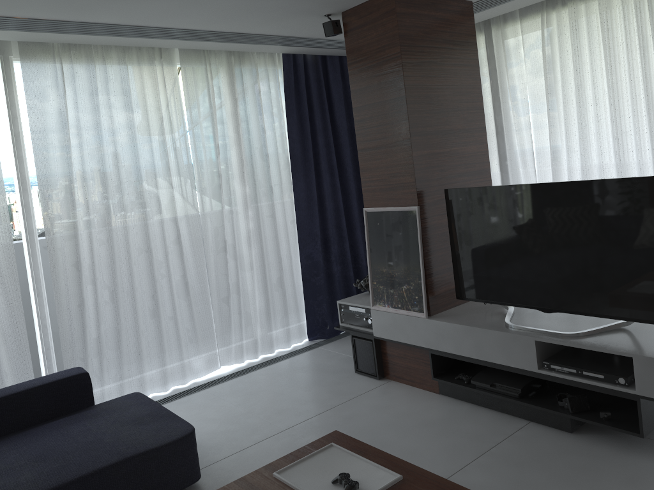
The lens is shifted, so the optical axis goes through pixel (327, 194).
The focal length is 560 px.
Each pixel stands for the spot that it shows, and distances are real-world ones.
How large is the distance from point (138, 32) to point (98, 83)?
21.8 inches

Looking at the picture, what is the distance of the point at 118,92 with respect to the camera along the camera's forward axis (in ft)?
13.4

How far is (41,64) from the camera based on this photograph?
3.75 metres

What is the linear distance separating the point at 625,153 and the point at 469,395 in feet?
6.67

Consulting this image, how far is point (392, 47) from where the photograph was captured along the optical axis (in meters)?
3.53

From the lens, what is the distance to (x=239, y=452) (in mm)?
3130

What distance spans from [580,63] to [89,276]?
12.5 feet

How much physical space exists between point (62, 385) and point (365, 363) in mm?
1956

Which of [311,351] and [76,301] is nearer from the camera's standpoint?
[76,301]

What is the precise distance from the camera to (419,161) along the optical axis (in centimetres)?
354

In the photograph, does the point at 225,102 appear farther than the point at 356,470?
Yes

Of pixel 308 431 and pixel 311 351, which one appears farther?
pixel 311 351

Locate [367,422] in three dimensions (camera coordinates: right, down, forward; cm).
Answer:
(24, 134, 330)

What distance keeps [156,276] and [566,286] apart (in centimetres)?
281

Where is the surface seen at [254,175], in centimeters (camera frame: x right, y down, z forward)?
(-61, -16, 473)

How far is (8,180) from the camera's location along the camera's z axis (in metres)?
3.74

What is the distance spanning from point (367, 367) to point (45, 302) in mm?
2259

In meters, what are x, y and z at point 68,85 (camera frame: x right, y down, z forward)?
(-1.77, -0.75, 3.87)

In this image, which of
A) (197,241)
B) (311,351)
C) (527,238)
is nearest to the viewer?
(527,238)

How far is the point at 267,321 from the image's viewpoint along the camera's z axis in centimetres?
475

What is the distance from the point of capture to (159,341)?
13.6ft

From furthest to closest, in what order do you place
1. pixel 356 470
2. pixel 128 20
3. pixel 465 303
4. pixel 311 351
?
pixel 311 351 → pixel 465 303 → pixel 128 20 → pixel 356 470

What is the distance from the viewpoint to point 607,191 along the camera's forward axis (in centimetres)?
275
